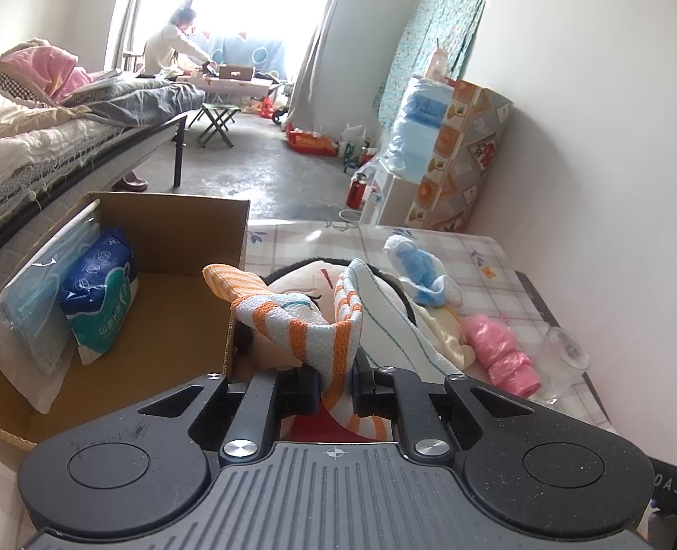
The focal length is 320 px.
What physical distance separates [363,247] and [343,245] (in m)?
0.034

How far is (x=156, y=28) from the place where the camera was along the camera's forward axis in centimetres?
216.3

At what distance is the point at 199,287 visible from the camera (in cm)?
36.7

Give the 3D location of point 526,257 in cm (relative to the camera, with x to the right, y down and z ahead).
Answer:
(50.3, -4.9, 76.6)

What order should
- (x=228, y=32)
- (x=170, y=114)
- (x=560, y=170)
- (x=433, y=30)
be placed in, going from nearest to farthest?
(x=560, y=170)
(x=170, y=114)
(x=433, y=30)
(x=228, y=32)

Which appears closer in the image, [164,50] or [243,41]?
[164,50]

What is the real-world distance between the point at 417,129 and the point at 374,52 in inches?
61.86

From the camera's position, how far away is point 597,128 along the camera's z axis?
0.524 m

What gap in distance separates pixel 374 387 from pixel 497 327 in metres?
0.318

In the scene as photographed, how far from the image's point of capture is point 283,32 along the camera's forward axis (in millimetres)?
2875

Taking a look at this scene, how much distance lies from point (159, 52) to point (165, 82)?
1580 mm

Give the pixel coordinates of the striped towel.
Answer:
[309, 326]

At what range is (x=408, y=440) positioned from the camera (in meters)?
0.063

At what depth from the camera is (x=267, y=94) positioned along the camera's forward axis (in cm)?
229.5

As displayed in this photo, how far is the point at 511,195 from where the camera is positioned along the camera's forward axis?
0.847m

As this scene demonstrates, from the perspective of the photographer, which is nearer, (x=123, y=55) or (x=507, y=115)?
(x=507, y=115)

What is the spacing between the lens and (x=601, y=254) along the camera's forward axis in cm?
52.6

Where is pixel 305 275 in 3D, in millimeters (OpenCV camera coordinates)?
(-26, 1, 261)
